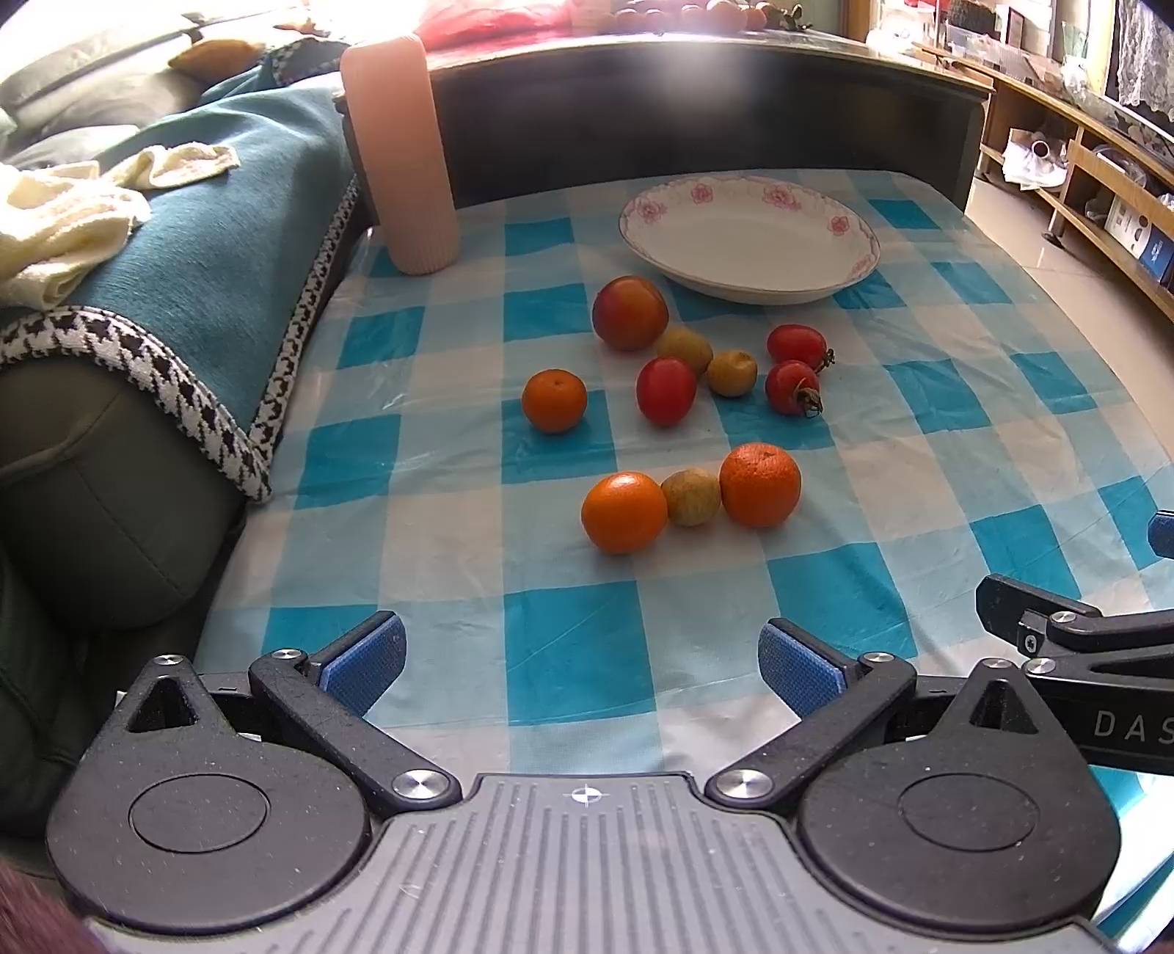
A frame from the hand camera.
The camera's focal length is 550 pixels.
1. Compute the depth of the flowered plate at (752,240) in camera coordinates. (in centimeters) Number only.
36.2
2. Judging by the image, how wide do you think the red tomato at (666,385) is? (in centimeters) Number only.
2.9
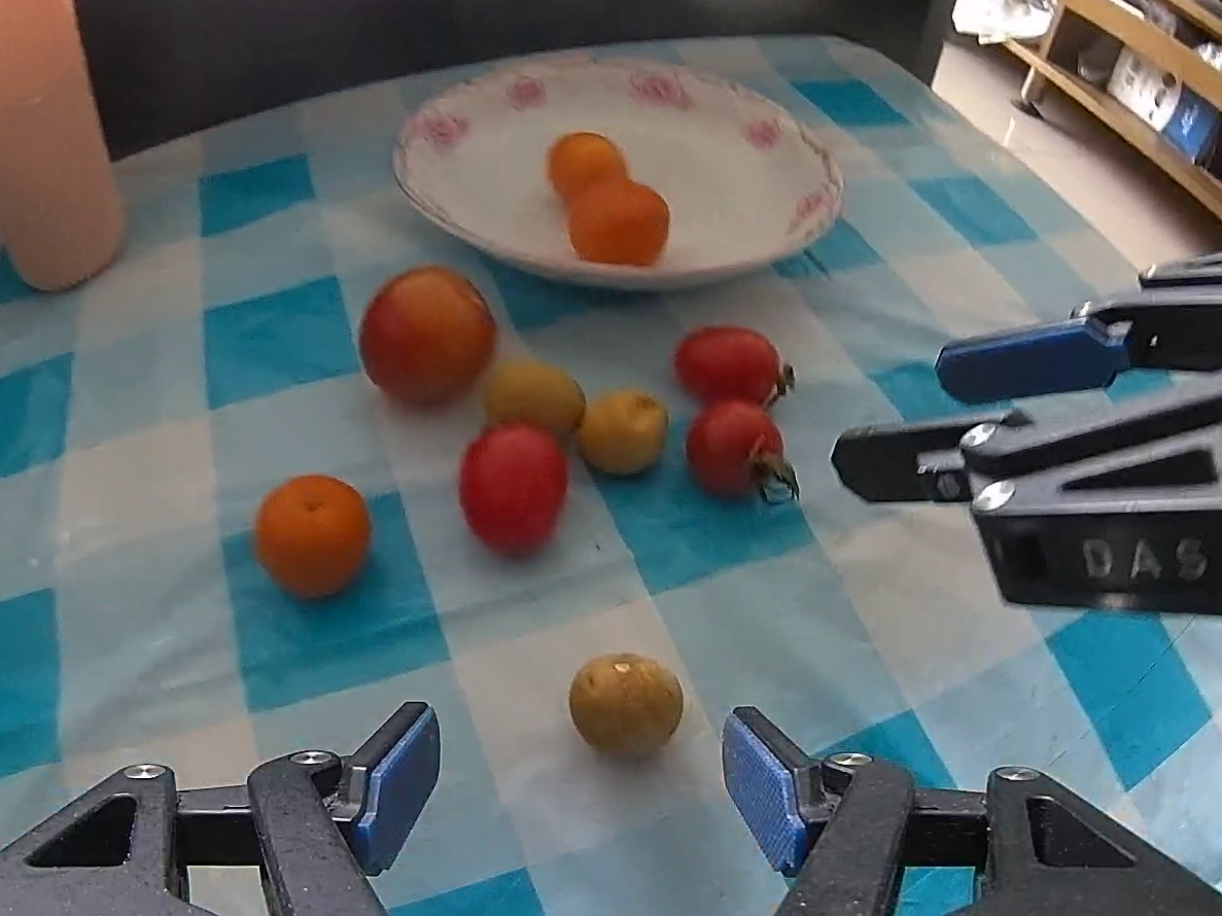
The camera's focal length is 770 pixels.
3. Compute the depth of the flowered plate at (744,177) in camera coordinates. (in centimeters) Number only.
30.7
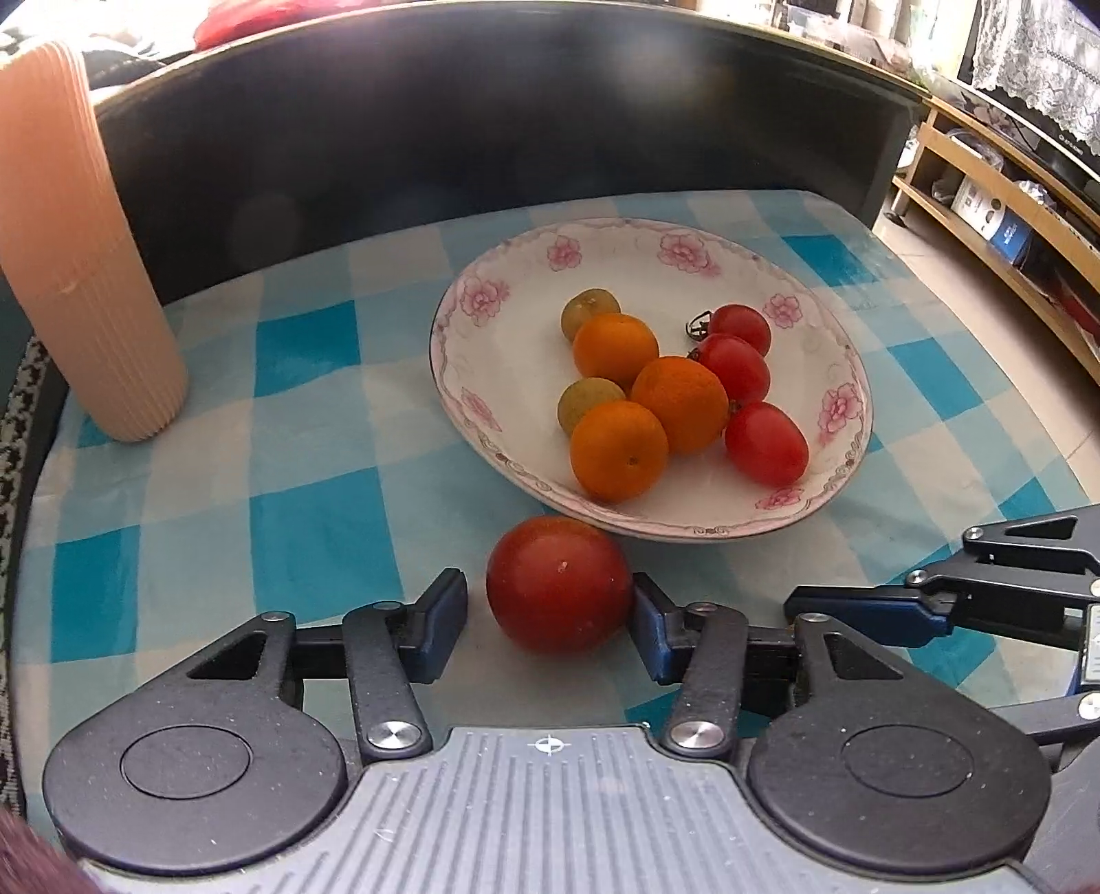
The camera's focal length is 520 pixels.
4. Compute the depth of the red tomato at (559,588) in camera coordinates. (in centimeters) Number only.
12.1
